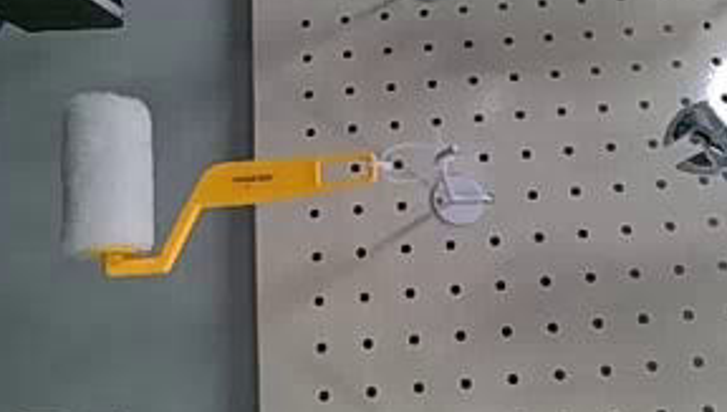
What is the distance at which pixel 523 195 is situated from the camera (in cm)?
35.9

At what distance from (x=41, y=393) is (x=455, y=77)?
36.1 centimetres

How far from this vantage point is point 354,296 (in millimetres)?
349

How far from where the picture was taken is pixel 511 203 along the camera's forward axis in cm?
35.9

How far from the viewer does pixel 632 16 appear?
1.285 feet

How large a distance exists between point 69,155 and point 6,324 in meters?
0.196

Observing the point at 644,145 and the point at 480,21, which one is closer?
the point at 644,145

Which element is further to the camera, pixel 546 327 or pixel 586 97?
pixel 586 97

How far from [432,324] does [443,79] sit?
171mm

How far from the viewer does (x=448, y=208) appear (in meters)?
0.359

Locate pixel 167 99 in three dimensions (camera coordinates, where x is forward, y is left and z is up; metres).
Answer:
(0.432, 0.151, 0.082)

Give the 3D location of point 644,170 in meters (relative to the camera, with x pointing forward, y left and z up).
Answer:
(0.359, -0.189, 0.024)

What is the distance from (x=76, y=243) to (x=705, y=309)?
36.0 centimetres

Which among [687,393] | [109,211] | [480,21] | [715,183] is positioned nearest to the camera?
[109,211]

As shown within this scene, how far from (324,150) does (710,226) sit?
0.854ft

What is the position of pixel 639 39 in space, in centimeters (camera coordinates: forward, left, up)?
(38.6, -19.8, 12.0)

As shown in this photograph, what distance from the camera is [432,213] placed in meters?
0.360

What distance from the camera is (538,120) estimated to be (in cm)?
37.4

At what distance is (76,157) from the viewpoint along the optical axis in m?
0.270

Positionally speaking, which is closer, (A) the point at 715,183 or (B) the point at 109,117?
(B) the point at 109,117

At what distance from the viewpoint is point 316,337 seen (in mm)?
343

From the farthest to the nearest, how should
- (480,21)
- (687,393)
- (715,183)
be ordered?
(480,21)
(715,183)
(687,393)

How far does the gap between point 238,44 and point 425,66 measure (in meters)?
0.154
